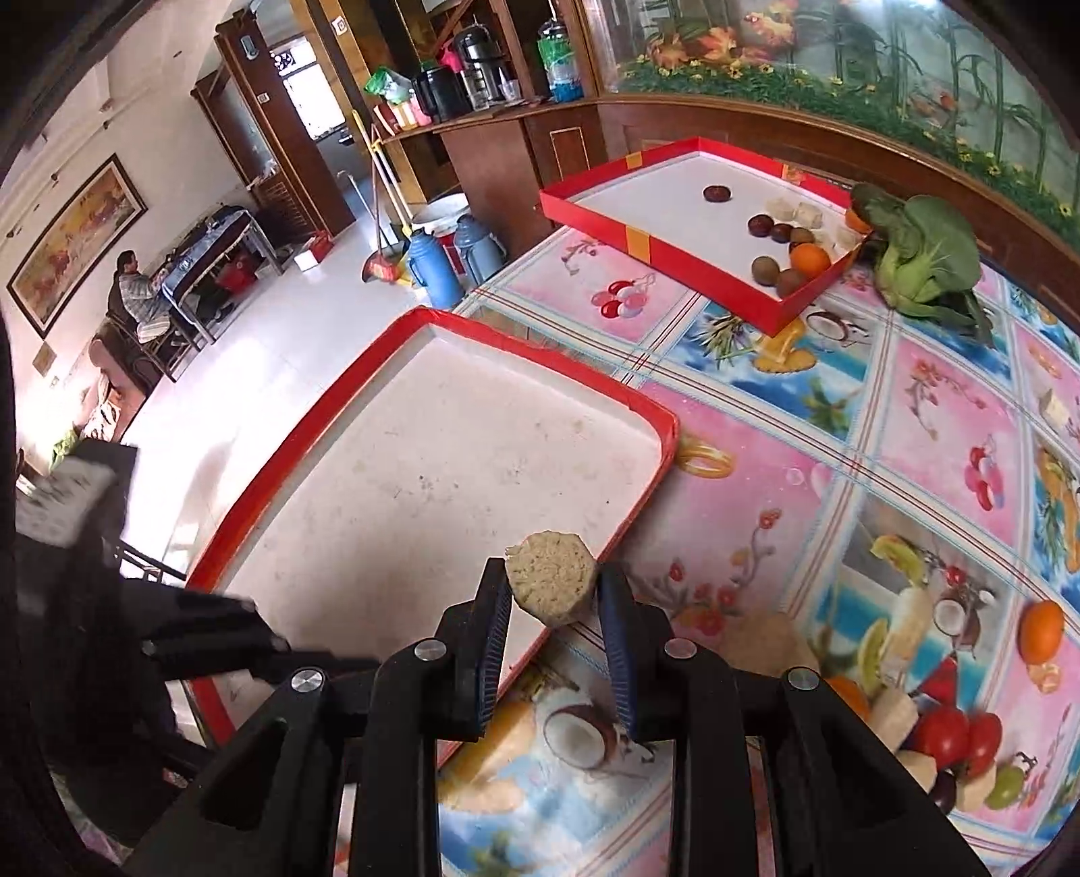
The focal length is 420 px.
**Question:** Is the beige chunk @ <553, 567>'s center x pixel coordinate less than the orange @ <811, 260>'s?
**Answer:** yes

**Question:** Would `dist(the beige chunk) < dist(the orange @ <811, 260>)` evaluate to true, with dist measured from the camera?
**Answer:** yes

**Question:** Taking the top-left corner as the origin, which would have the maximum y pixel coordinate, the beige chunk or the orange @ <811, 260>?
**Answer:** the beige chunk

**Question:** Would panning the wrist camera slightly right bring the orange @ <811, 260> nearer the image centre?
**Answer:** yes

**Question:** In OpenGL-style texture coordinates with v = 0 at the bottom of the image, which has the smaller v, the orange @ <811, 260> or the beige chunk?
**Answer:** the beige chunk

